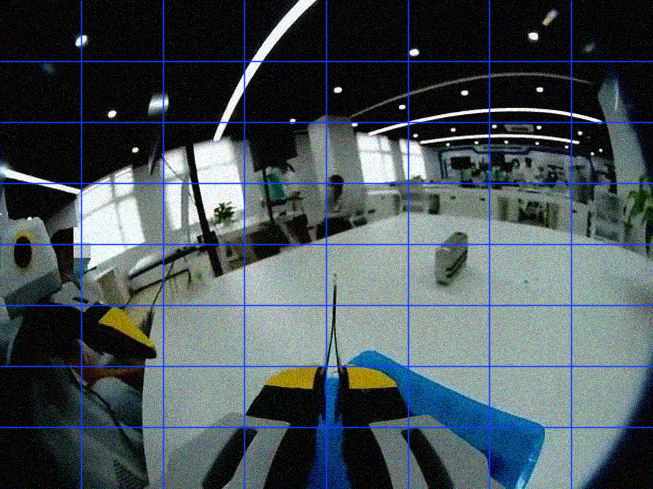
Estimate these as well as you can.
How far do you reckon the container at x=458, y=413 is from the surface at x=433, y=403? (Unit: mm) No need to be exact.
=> 22
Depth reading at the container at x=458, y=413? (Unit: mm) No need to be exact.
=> 101
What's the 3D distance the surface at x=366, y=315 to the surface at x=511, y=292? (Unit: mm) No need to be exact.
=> 260
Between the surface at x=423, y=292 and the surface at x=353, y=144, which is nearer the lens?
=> surface at x=423, y=292
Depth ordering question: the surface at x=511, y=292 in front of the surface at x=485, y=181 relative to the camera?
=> yes
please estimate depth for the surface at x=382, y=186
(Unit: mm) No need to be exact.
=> 5299
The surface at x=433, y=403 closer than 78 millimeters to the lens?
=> no
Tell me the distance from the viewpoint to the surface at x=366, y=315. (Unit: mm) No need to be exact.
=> 312
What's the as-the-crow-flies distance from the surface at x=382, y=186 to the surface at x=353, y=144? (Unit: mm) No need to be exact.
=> 1681
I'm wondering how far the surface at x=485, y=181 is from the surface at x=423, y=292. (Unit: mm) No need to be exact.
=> 5483
